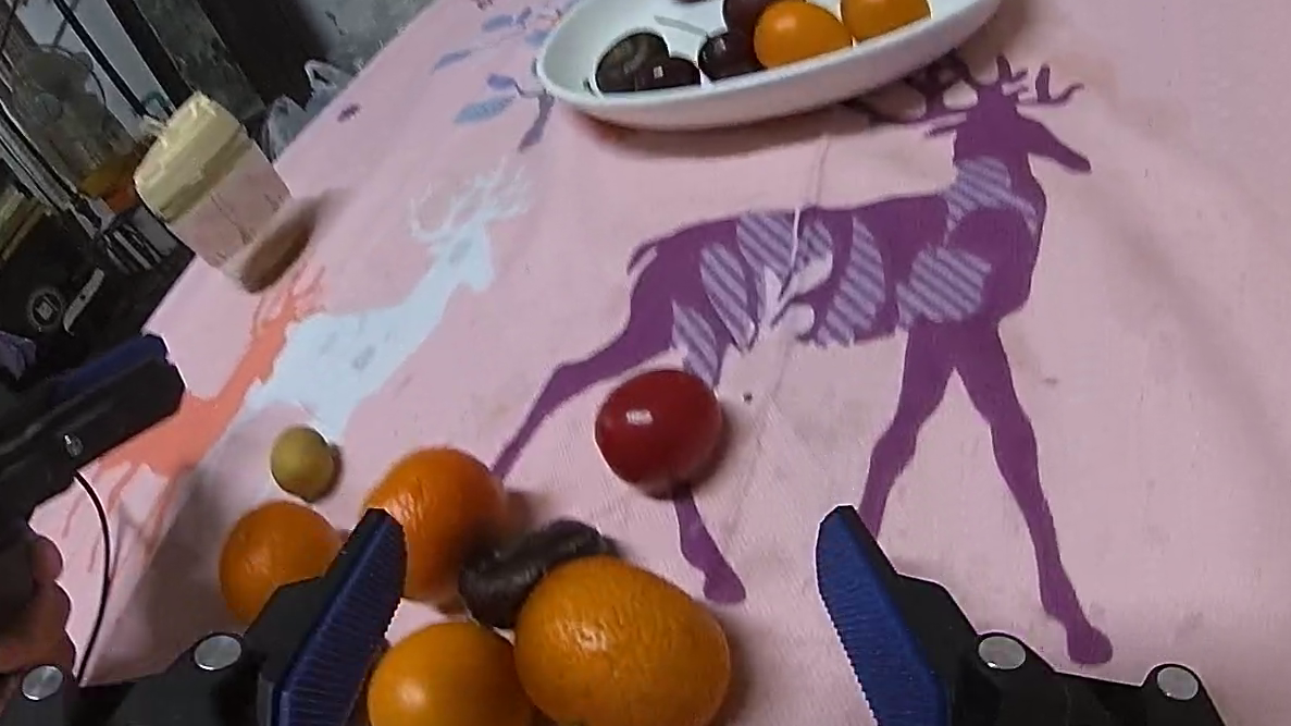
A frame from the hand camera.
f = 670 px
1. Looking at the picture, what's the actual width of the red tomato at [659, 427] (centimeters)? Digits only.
3.2
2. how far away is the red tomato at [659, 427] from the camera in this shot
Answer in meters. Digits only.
0.159
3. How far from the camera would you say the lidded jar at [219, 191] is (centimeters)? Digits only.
35.0
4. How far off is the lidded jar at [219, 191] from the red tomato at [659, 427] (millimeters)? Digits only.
334
